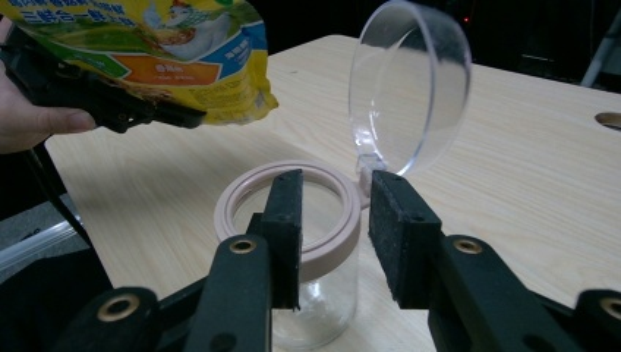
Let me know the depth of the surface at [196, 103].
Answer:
10.2 in
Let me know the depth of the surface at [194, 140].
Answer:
16.4 in
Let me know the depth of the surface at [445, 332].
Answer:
2.7 in
